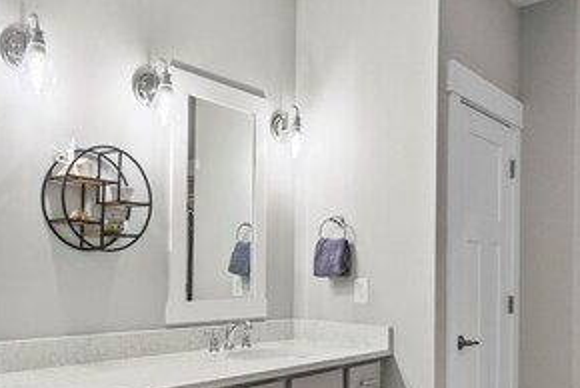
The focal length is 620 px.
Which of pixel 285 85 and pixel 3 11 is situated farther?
pixel 285 85

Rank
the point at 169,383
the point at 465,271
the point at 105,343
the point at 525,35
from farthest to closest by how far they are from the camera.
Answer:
the point at 525,35, the point at 465,271, the point at 105,343, the point at 169,383

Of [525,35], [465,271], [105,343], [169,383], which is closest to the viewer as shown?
[169,383]

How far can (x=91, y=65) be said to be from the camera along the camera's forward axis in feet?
7.76

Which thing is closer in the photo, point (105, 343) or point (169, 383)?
point (169, 383)

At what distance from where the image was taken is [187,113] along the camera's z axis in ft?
8.91

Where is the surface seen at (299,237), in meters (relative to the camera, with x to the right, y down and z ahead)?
(0.04, 0.23, 3.20)

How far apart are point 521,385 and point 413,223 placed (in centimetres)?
133

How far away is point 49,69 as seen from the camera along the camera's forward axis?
2.16 meters

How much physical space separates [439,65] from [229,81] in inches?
36.4

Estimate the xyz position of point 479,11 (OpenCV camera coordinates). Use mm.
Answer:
(904, -862, 3247)

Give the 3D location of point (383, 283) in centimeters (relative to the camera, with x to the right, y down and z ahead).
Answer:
(42, 42, 286)

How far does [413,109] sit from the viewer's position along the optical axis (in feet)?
9.40

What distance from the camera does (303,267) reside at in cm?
317

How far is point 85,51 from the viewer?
235 cm

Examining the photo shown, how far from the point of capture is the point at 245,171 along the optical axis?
2.99 m

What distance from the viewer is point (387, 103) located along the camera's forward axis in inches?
117

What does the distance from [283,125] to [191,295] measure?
3.37 ft

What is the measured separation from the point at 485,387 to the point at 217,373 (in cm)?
166

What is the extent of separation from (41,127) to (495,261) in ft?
7.47

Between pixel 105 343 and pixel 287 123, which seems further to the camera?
pixel 287 123

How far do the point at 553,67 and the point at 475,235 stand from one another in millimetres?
1125

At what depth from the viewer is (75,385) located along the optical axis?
176 cm
